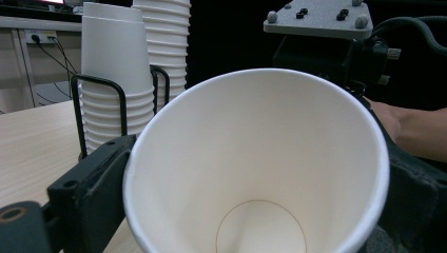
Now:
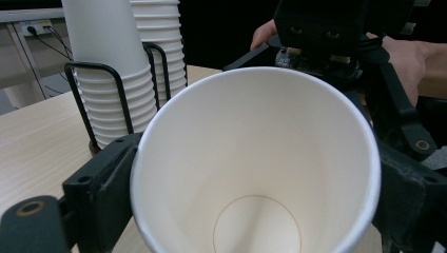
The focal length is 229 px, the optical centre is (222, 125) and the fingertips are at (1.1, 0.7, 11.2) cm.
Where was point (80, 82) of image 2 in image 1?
[83, 95]
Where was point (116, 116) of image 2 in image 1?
[113, 132]
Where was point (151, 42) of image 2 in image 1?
[158, 66]
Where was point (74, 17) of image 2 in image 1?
[92, 33]
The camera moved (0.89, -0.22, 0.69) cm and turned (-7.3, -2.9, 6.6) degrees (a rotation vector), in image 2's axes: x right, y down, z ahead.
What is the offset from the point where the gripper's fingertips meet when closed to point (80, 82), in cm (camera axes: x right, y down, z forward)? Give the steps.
Same point in image 1: (83, 95)
Lens distortion: small
With the camera's turn undone = (83, 95) rotated by (7.3, 2.9, -6.6) degrees = (92, 82)
Shift in x = 92 - 80 = 12 px
Pixels from centre = 92 - 222 = -130 px
Depth = (focal length * move right - pixels from centre * move ahead) / shift = (229 * 0.89 - (-130) * 0.69) / 12 = (203.81 - (-89.7)) / 12 = 293.51 / 12 = 24.5 cm
Right of the camera = (x - centre x) * depth / focal length = (80 - 222) * 24.5 / 229 = -15.2 cm
Down from the camera = (y - centre y) * depth / focal length = (82 - 125) * 24.5 / 229 = -4.6 cm
From the fingertips = (right, down, depth) - fingertips = (-15.2, -4.6, 24.5) - (1.1, 0.7, 11.2) = (-16.3, -5.3, 13.3) cm
Between the fingers? no
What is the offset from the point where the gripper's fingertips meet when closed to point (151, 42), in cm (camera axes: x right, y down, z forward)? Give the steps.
Same point in image 1: (158, 66)
Lens distortion: small
With the camera's turn undone = (158, 66) rotated by (7.3, 2.9, -6.6) degrees = (160, 42)
Shift in x = 160 - 151 = 9 px, too small to triangulate
Depth: about 30.1 cm
Right of the camera = (x - centre x) * depth / focal length = (151 - 222) * 30.1 / 229 = -9.3 cm
Down from the camera = (y - centre y) * depth / focal length = (42 - 125) * 30.1 / 229 = -10.9 cm
From the fingertips = (right, down, depth) - fingertips = (-9.3, -10.9, 30.1) - (1.1, 0.7, 11.2) = (-10.4, -11.6, 18.9) cm
Between the fingers? no
